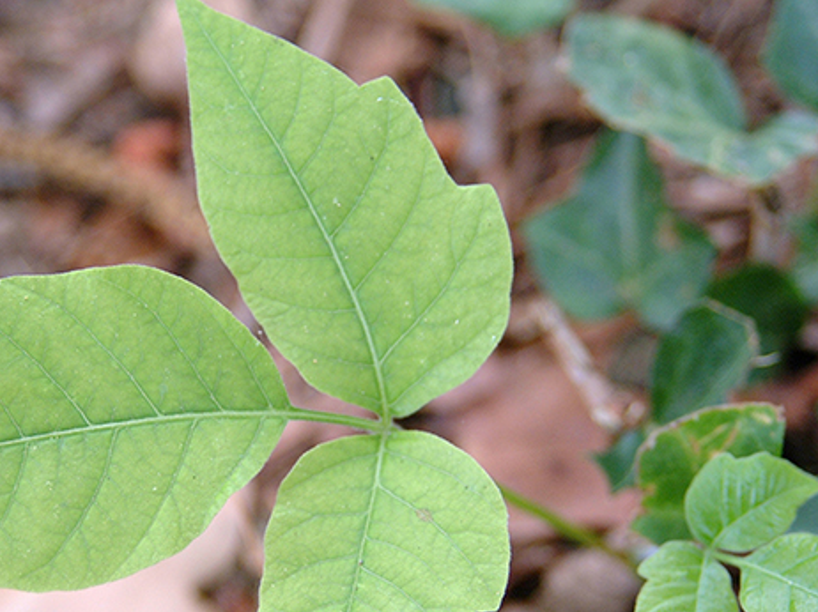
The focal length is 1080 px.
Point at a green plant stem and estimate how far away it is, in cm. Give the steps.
Pixel: (563, 524)
Endpoints: (496, 485), (636, 565)
Size in pixels = sqrt((636 - 496)^2 + (565 - 485)^2) = 161 px
Actual size ≈ 2.6 cm
Depth = focal length * actual size / size in pixels = 1080 * 2.6 / 161 = 17.4 cm
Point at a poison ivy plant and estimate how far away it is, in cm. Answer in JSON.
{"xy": [206, 404], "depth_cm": 13.3}
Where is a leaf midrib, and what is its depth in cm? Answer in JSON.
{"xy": [36, 441], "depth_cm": 12.8}
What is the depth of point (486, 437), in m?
0.23
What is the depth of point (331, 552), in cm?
12.9
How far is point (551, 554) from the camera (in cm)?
21.1
